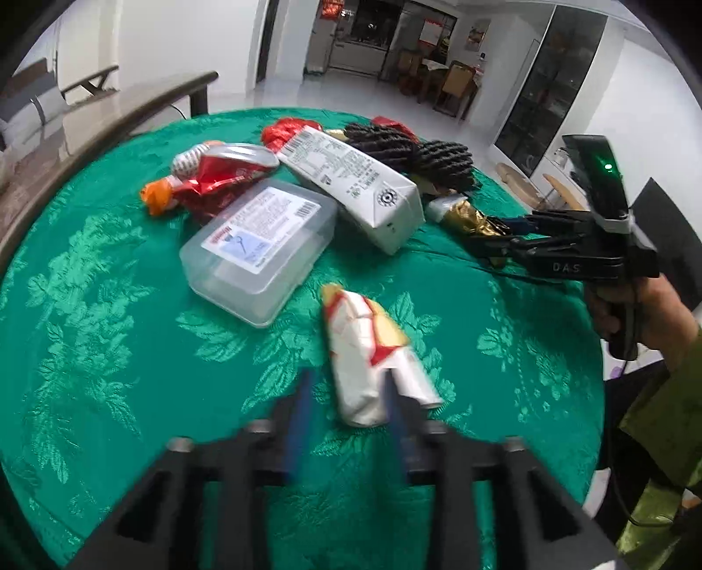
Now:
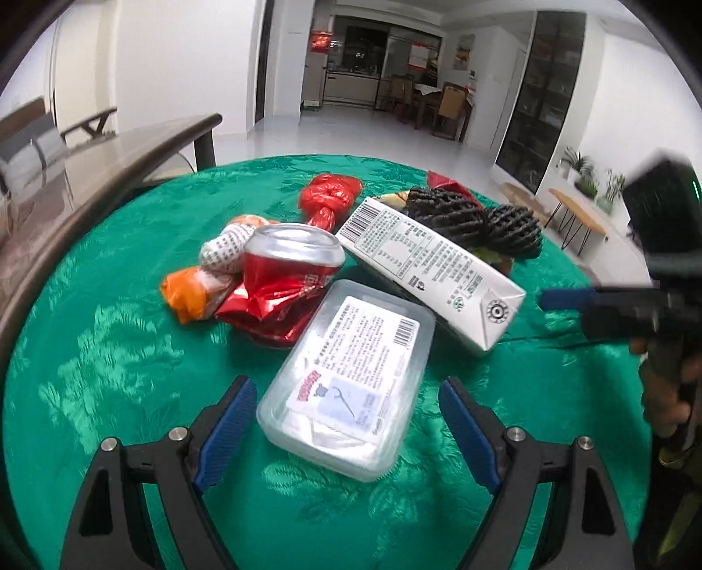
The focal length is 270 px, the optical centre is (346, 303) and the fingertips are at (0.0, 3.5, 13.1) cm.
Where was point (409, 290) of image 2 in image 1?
[321, 186]
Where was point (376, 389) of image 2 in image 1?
[268, 240]
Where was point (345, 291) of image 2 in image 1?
[269, 184]
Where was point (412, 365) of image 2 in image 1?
[306, 233]
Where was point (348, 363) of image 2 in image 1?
[253, 224]
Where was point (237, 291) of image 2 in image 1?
[190, 181]
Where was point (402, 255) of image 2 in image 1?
[320, 161]
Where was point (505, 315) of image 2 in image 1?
[394, 200]
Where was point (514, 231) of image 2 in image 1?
[440, 159]
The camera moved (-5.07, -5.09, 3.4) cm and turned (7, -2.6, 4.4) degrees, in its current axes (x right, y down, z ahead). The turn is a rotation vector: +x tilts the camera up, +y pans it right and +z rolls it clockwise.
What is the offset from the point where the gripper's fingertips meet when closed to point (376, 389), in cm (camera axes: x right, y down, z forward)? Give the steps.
Same point in image 1: (268, 240)
Lens distortion: small
Corrected for the turn = (268, 240) rotated by (-7, 2.6, -4.4) degrees = (279, 280)
Shift in y = 280 - 389 = -109 px
Pixels from centre = 280 - 303 = -23 px
Depth = (focal length · move down - pixels from centre · move ahead) / shift = (270 · (-5.09) - (-23) · 3.4) / (-109) = (-1374.3 - (-78.2)) / (-109) = -1296.1 / (-109) = 11.9 cm
Right of the camera ≈ 1.4 cm
Down from the camera ≈ 3.9 cm
From the fingertips = (right, down, depth) - fingertips = (1.4, 3.9, 11.9) - (0.0, 3.5, 13.1) = (1.4, 0.4, -1.2) cm
Between the fingers? yes
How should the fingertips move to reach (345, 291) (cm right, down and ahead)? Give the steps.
Same point in image 1: (269, 184)
Lens distortion: too large to triangulate
Depth ≈ 14.5 cm
Right of the camera = (x - centre x) · depth / focal length = (345 - 346) · 14.5 / 270 = -0.1 cm
Down from the camera = (y - centre y) · depth / focal length = (291 - 303) · 14.5 / 270 = -0.6 cm
From the fingertips = (right, down, depth) - fingertips = (-0.1, -0.6, 14.5) - (0.0, 3.5, 13.1) = (-0.1, -4.1, 1.4) cm
Between the fingers? no
